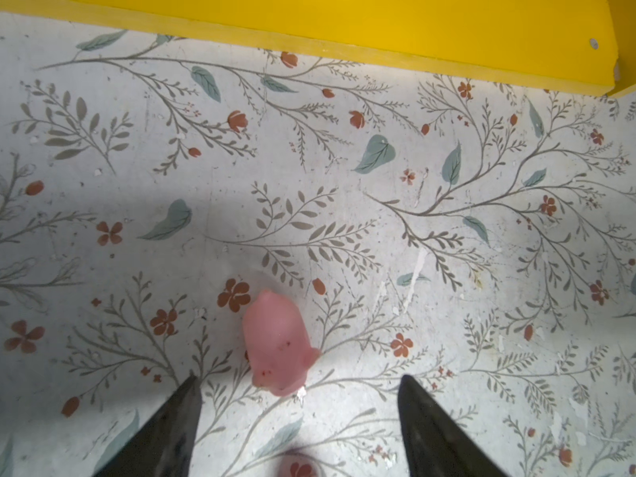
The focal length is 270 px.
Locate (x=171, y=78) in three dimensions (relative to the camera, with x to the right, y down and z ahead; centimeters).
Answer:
(-8.3, -8.4, 14.5)

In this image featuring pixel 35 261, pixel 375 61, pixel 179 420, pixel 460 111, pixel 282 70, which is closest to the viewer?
pixel 179 420

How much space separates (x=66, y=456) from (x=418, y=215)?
0.219 meters

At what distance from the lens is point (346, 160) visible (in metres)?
0.173

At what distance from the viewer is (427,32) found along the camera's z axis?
0.195 meters

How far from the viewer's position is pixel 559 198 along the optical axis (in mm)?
227

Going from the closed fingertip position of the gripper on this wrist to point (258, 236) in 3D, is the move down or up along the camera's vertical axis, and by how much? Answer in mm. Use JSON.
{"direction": "up", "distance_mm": 52}

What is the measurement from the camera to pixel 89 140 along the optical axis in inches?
5.06

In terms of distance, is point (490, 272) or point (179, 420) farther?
point (490, 272)

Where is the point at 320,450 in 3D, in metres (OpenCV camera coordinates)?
(0.001, 0.107, 0.146)

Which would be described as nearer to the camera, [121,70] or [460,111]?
[121,70]

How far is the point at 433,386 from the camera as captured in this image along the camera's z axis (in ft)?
0.562

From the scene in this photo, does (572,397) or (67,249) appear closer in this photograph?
(67,249)

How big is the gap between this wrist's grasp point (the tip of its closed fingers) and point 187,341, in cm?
7.0

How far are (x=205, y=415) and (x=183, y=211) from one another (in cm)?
9.8

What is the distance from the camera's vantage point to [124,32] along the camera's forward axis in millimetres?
140

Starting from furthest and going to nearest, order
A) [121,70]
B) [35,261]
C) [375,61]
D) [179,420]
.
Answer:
1. [375,61]
2. [121,70]
3. [35,261]
4. [179,420]

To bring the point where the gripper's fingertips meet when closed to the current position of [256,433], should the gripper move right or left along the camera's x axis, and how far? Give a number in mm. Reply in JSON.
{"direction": "left", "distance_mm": 24}

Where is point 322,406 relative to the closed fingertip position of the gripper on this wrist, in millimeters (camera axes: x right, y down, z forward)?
(9, 36, 55)

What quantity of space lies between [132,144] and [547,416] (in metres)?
0.307

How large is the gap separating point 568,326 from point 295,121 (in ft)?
0.791

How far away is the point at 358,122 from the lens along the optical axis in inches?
7.05

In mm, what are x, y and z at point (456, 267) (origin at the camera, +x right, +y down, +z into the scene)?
(93, 18, 188)

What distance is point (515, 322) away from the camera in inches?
7.78

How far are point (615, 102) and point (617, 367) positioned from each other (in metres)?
0.218

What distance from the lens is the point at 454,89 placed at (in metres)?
0.208

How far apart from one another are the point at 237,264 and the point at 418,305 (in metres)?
0.115
